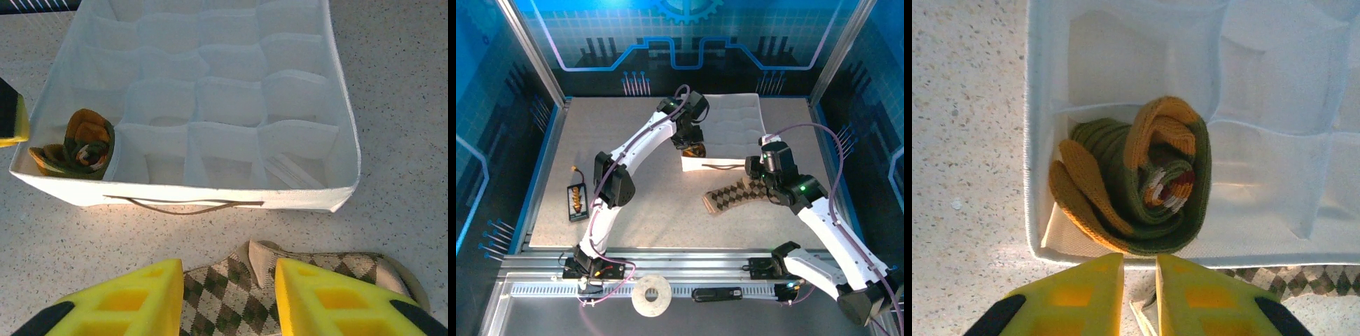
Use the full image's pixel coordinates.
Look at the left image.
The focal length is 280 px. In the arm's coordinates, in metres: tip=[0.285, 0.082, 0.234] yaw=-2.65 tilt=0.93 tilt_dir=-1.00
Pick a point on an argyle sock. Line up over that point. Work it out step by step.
Argyle sock: at (234, 295)
Where the gripper would land: (249, 296)
Gap right in the image ≈ -0.016 m
Gap up in the image ≈ 0.002 m
Image right, in the arm's axes = (cos(yaw), sin(yaw)) = (cos(-2.65), sin(-2.65)) = (-0.882, -0.472)
Image up, in the arm's axes = (-sin(yaw), cos(yaw)) = (0.472, -0.882)
Move = gap right · image right + gap up · image up = -0.016 · (-0.882, -0.472) + 0.002 · (0.472, -0.882) = (0.015, 0.006) m
New position = tip + move = (0.285, 0.082) + (0.015, 0.006) = (0.300, 0.088) m
Length of the move = √(0.015² + 0.006²) = 0.016 m
Lined up before moving (within 0.02 m)? 0.016 < 0.02, so yes
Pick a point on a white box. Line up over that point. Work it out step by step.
White box: at (336, 106)
Where the gripper would land: (249, 296)
Gap right in the image ≈ 0.097 m
Gap up in the image ≈ 0.172 m
Image right, in the arm's axes = (cos(yaw), sin(yaw)) = (cos(-2.65), sin(-2.65)) = (-0.882, -0.472)
Image up, in the arm's axes = (-sin(yaw), cos(yaw)) = (0.472, -0.882)
Move = gap right · image right + gap up · image up = 0.097 · (-0.882, -0.472) + 0.172 · (0.472, -0.882) = (-0.004, -0.197) m
New position = tip + move = (0.285, 0.082) + (-0.004, -0.197) = (0.281, -0.115) m
Length of the move = √((-0.004)² + (-0.197)²) = 0.197 m
Lined up before moving (within 0.02 m)? 0.197 ≥ 0.02, so no
